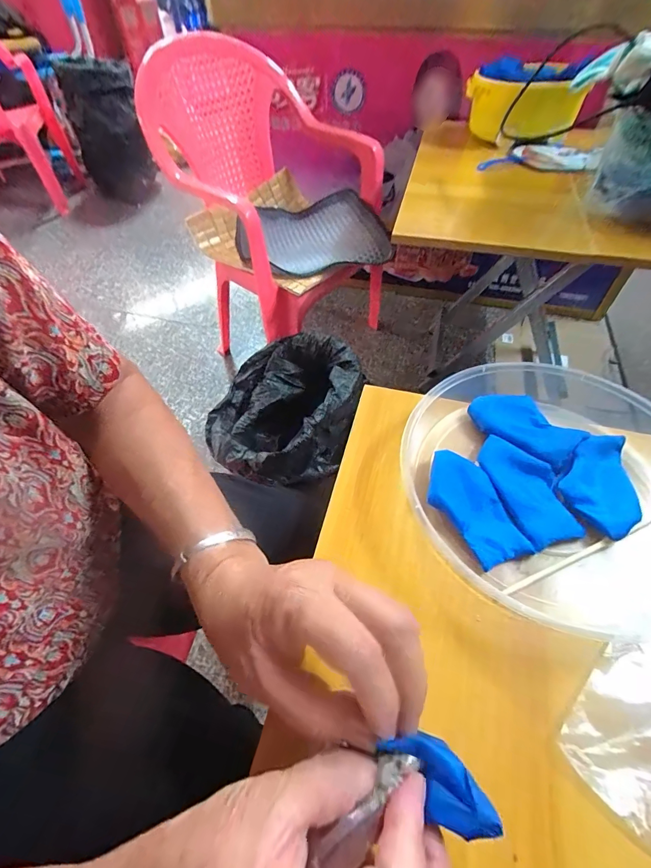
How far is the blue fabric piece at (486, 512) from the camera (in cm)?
31.1
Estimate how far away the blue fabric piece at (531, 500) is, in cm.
32.2
